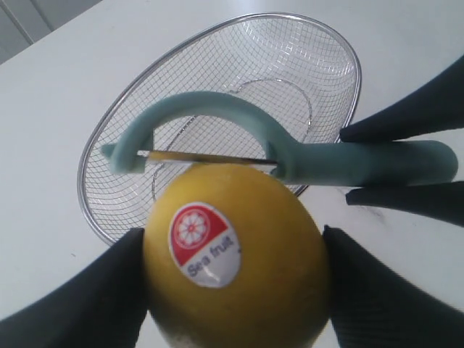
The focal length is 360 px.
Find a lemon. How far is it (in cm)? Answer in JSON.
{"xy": [232, 253], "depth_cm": 9.3}
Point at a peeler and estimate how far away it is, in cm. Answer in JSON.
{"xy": [362, 162], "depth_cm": 13.2}
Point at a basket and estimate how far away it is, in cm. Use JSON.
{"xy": [347, 57], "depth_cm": 36.8}
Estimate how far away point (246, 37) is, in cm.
43.3
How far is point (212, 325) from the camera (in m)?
0.092
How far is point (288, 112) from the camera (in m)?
0.408
